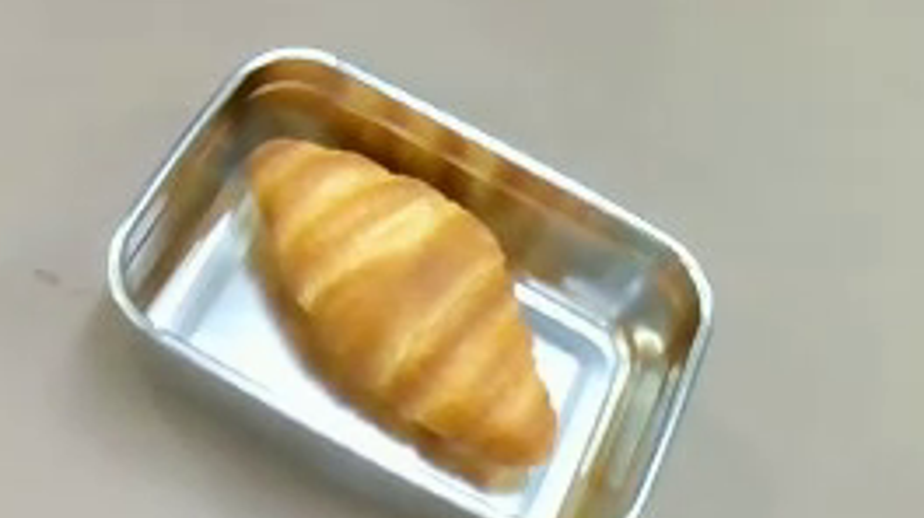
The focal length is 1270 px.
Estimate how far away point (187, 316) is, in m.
0.427
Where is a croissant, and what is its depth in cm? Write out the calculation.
Position in the image: (393, 278)
Edge pixels: (350, 156), (450, 455)
Size in pixels = sqrt((450 - 350)^2 + (455 - 156)^2) = 315 px
Physical size: about 10.8 cm
Depth = focal length * physical size / size in pixels = 1270 * 10.8 / 315 = 43.5 cm
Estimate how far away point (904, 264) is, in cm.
54.6
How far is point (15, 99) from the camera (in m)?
0.454
